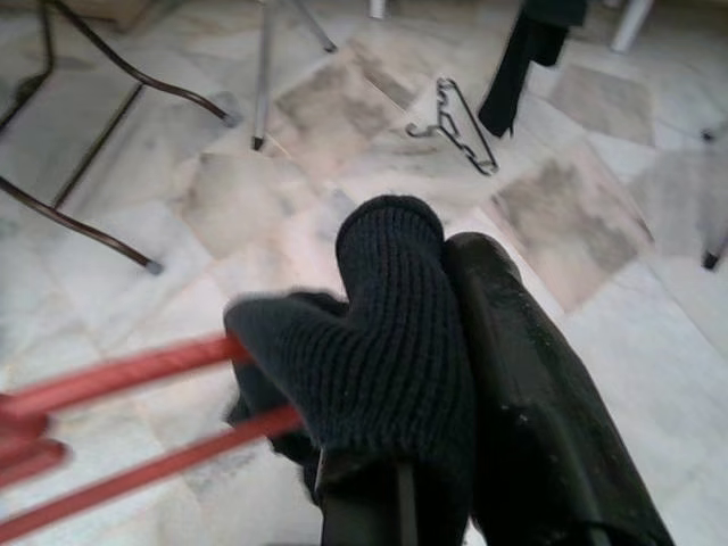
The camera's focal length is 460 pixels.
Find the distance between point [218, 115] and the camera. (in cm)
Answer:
109.7 cm
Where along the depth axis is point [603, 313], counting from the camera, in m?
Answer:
0.879 m
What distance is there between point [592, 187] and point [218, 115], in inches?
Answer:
34.8 in
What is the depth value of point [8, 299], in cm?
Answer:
93.3 cm
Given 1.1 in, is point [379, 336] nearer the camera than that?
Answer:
no
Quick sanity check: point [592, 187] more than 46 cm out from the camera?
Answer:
yes
